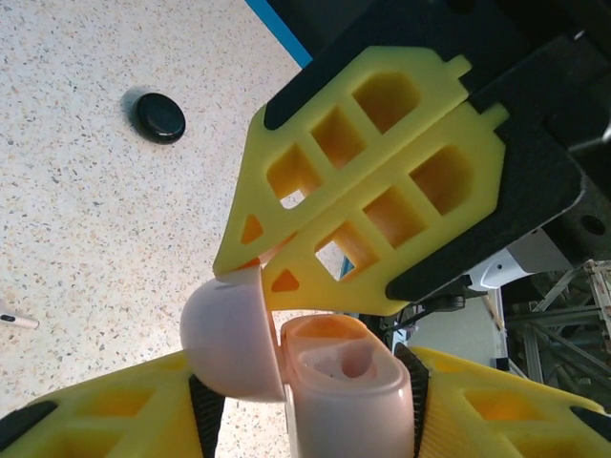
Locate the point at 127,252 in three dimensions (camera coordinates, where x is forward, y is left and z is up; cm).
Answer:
(30.0, 14.4, -1.9)

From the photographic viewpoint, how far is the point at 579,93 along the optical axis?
6.2cm

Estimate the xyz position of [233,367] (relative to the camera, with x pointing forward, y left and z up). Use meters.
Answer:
(0.062, 0.012, -0.023)

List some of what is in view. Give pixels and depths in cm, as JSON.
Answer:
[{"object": "pink charging case", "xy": [344, 386], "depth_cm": 5.9}]

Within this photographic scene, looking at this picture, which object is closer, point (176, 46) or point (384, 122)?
point (384, 122)

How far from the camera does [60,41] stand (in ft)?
1.015

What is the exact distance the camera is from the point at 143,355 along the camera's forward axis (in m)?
0.285

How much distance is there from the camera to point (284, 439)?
0.358 metres

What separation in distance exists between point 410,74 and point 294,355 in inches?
2.20

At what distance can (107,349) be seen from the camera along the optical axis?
26.8 cm

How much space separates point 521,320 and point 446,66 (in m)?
3.863

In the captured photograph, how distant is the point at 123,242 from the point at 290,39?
1.472 ft

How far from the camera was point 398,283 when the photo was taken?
0.071 m

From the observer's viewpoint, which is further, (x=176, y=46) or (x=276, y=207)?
(x=176, y=46)

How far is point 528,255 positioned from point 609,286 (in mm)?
3425

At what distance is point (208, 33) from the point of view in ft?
1.465

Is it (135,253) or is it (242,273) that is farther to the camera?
(135,253)

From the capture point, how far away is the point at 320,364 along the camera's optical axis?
0.065 meters
